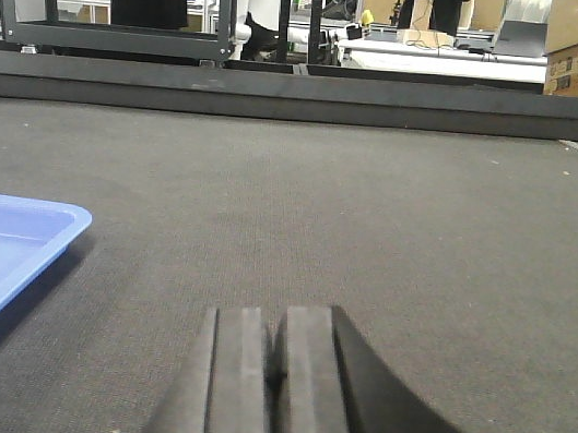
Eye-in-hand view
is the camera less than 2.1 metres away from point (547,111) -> Yes
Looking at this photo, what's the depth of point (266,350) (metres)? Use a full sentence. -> Relative to the camera, point (266,350) sits at a depth of 0.096 metres.
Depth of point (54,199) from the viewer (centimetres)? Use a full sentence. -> Point (54,199) lies at roughly 55.9 centimetres from the camera.
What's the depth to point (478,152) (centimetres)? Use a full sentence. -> Seen from the camera, point (478,152) lies at a depth of 86.6 centimetres.
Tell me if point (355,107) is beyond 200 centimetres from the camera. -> No
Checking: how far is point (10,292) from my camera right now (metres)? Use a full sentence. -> In camera coordinates, point (10,292) has a depth of 0.345 metres.
